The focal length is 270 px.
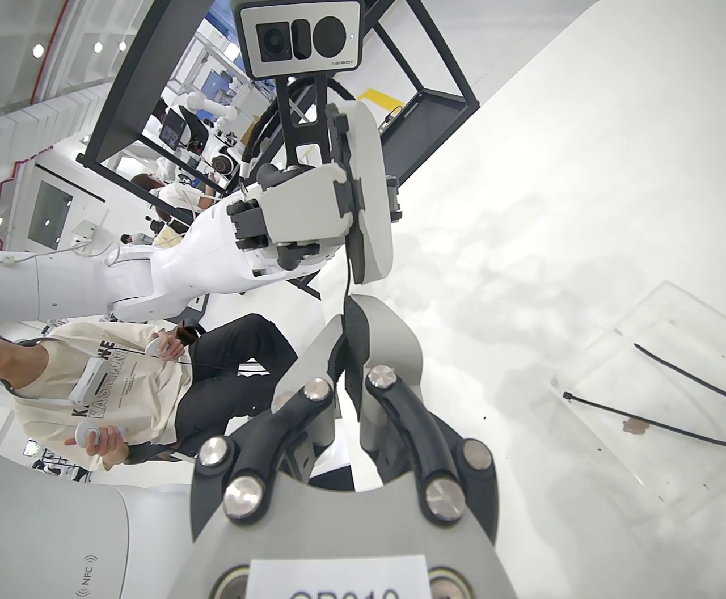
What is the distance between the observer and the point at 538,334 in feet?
0.732

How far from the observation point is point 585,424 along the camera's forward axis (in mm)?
178

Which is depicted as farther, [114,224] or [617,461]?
[114,224]

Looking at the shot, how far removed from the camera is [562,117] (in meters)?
0.290

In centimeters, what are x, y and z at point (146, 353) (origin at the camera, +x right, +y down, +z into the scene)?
(-70.9, 21.7, 89.5)

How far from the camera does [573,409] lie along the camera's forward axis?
0.611ft

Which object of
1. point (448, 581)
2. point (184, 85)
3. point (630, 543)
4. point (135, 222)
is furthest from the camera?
point (135, 222)

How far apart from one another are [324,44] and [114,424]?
1.138 meters

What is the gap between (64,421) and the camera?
73.6 centimetres

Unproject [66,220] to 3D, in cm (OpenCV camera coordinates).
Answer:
(-389.8, -92.4, 341.1)

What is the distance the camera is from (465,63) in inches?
64.86

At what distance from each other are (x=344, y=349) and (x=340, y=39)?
0.159 metres

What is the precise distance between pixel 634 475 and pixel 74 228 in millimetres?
5240

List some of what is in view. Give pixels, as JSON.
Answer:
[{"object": "tray", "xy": [668, 295]}, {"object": "thin black zip tie", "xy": [347, 286]}]

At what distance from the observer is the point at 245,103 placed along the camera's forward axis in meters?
3.194

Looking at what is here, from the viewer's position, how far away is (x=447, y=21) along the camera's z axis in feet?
6.807

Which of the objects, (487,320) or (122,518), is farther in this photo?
(122,518)

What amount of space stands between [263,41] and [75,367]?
3.579 feet
